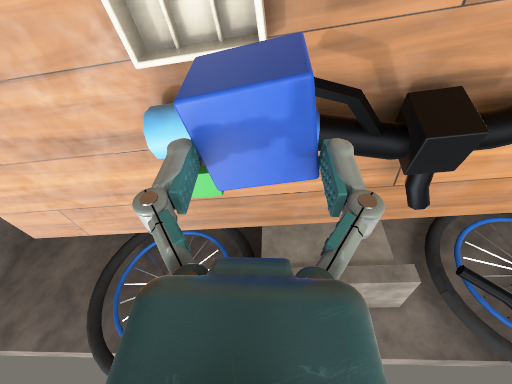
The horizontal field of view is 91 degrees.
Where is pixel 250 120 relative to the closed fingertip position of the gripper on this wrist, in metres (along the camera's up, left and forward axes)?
(0.013, 0.004, -0.017)

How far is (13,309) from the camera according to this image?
5.181ft

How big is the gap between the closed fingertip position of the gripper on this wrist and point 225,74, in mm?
38

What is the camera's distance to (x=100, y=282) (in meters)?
1.46

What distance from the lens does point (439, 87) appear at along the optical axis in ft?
0.84

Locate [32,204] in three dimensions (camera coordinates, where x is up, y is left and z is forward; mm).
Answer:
(-22, 393, 439)

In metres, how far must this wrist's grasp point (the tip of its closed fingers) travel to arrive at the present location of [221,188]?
0.03

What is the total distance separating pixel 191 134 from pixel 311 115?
0.05 meters

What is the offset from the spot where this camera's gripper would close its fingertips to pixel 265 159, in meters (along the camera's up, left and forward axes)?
(-0.001, -0.003, -0.002)

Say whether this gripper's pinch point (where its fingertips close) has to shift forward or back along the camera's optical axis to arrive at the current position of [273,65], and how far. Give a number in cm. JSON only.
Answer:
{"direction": "back", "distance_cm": 2.1}

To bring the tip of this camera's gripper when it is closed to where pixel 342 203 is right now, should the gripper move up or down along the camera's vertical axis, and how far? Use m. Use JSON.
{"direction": "down", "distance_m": 0.021}

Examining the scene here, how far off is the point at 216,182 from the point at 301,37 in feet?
0.26

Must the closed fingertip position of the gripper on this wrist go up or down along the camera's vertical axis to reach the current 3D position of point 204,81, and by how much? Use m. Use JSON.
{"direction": "up", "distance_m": 0.029}

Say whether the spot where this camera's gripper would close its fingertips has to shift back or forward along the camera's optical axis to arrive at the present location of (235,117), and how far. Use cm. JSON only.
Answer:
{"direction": "back", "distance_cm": 1.8}

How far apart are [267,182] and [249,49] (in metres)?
0.06

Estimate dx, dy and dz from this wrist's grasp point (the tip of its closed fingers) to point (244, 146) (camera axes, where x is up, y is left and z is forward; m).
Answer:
(0.004, 0.007, -0.007)

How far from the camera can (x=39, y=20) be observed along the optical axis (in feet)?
0.73

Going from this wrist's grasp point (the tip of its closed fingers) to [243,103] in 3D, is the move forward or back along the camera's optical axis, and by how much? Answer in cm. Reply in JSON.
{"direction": "back", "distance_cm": 2.3}

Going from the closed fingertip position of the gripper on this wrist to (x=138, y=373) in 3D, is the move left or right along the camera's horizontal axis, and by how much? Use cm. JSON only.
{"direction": "left", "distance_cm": 2.4}

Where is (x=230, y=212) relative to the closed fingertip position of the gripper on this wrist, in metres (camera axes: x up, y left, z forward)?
(-0.052, 0.046, 0.316)
